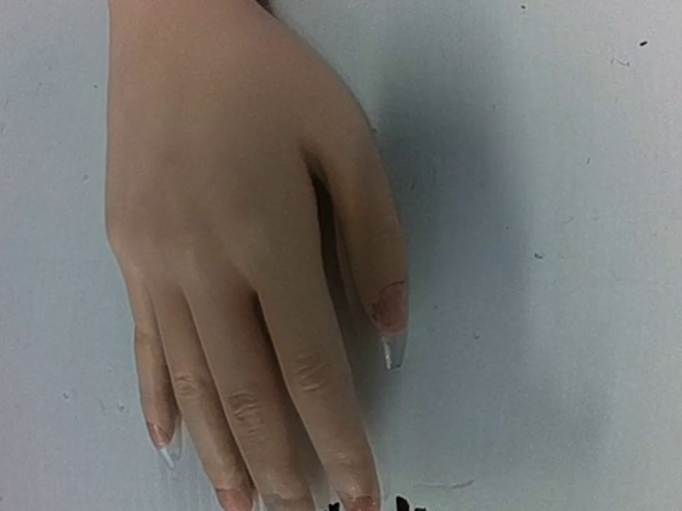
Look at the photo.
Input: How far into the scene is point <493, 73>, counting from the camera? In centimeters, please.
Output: About 14.7 centimeters.
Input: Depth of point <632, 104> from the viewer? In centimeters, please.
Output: About 13.7 centimeters.
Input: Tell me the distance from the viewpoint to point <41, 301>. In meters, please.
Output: About 0.168 meters.
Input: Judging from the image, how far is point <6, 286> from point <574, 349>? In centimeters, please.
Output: About 21.8 centimeters.
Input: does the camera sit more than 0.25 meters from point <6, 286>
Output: Nope.
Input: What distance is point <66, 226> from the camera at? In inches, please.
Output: About 6.7 inches.
